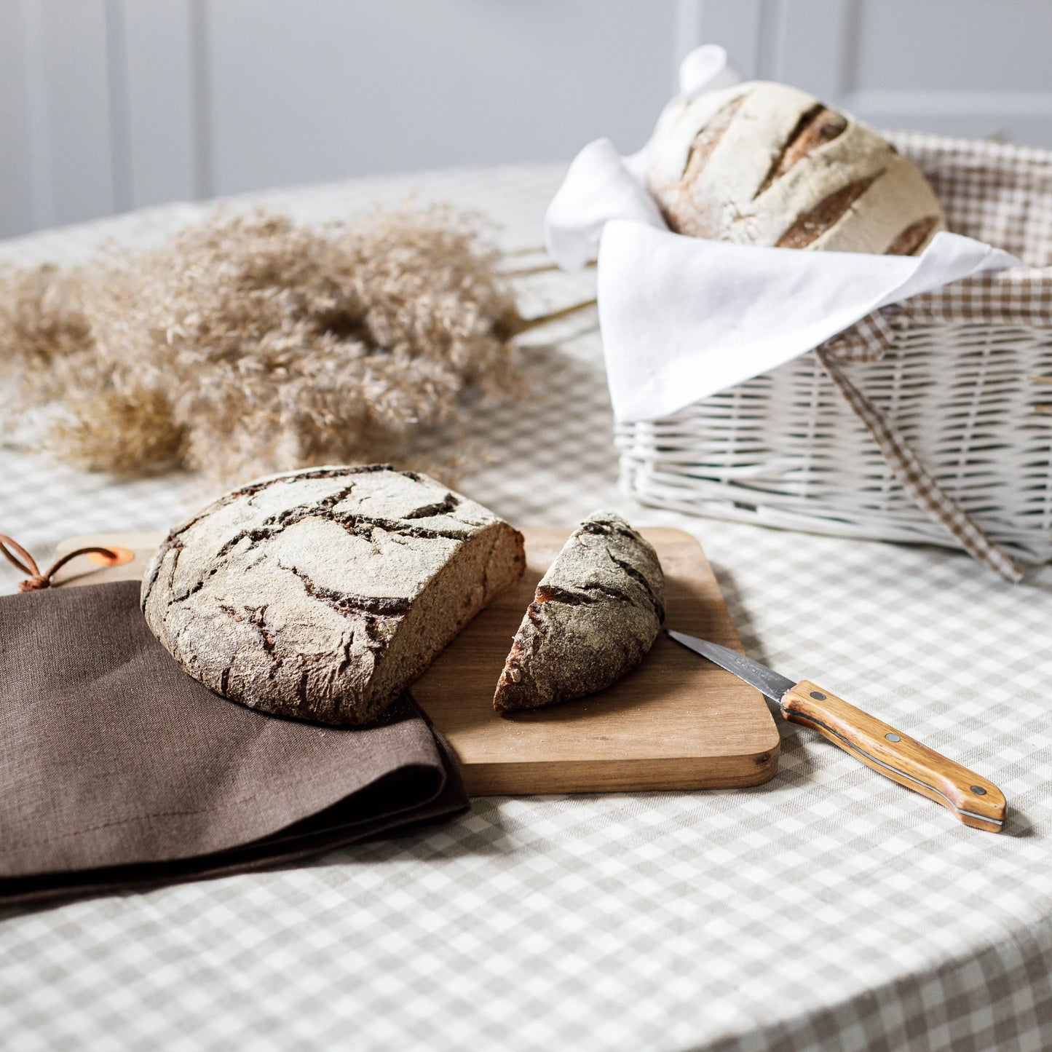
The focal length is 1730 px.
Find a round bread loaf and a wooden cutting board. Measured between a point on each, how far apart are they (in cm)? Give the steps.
Round bread loaf: pixel (325, 586), depth ~ 76.2 cm
Wooden cutting board: pixel (598, 727), depth ~ 74.7 cm
Difference in the image plane ~ 13.4 cm
Depth difference = 76.2 - 74.7 = 1.5 cm
Distance = sqrt(difference in the image plane**2 + depth difference**2) = sqrt(13.4**2 + 1.5**2) = 13.5 cm
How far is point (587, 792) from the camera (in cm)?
73.4
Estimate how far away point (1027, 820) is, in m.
0.715
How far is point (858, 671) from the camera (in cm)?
81.7
